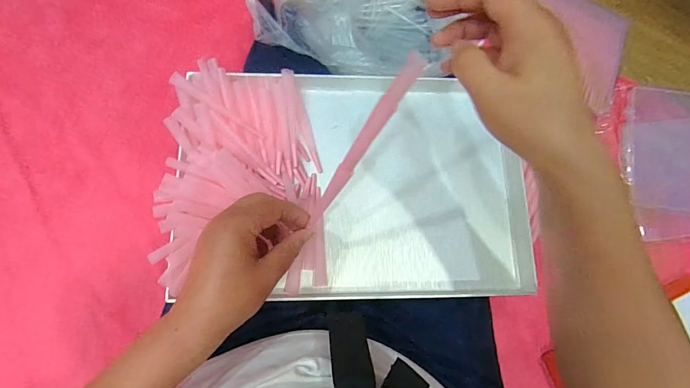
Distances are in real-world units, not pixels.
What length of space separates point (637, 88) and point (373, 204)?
21.19 inches

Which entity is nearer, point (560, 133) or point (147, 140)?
point (560, 133)

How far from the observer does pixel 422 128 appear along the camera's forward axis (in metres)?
0.44

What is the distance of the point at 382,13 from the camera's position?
48.9 centimetres

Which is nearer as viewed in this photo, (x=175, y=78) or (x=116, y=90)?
(x=175, y=78)

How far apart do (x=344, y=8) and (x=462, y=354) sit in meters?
0.43

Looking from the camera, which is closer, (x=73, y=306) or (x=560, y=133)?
(x=560, y=133)

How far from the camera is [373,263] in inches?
15.69

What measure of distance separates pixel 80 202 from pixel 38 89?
18.3 centimetres

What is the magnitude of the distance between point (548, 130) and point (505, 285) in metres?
0.24

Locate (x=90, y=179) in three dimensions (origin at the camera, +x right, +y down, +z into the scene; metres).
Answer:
(-0.377, -0.022, 0.530)

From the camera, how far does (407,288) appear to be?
1.298ft

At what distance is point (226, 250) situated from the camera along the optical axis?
270 mm

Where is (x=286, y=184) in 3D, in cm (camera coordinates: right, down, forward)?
(-6.6, -1.0, 40.1)

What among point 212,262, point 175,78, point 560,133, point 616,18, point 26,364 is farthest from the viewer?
point 616,18

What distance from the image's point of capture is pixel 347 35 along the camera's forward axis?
0.46 m

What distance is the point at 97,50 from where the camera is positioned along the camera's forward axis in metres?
0.54

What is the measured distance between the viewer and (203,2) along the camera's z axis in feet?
1.86

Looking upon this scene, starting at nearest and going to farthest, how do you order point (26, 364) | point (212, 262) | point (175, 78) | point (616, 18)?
point (212, 262)
point (175, 78)
point (26, 364)
point (616, 18)

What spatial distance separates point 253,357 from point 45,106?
1.659ft

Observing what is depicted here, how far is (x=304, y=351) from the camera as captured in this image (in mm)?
316

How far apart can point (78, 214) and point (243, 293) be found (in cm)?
40.8

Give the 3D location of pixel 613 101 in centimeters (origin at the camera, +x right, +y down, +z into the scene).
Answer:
(45.5, -15.6, 60.4)
